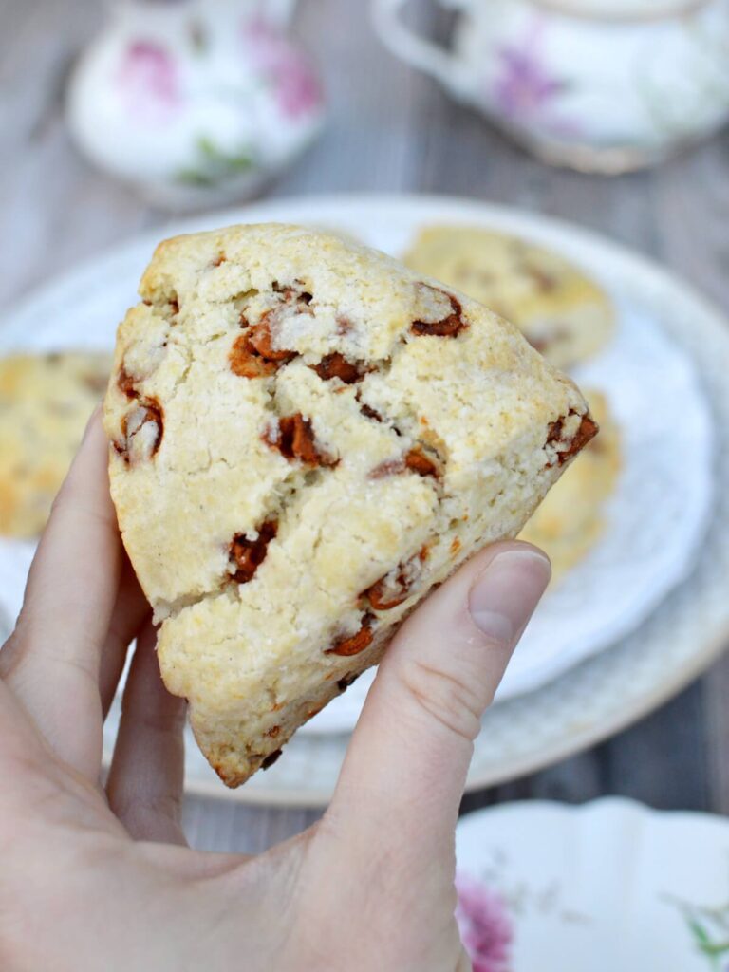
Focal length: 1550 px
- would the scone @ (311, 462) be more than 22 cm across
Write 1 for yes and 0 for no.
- 0
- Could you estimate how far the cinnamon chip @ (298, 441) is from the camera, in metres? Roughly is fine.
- Looks like 0.25 m.
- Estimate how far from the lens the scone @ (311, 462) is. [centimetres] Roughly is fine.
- It's 26 cm away.
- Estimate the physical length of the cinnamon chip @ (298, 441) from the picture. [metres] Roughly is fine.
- around 0.01 m
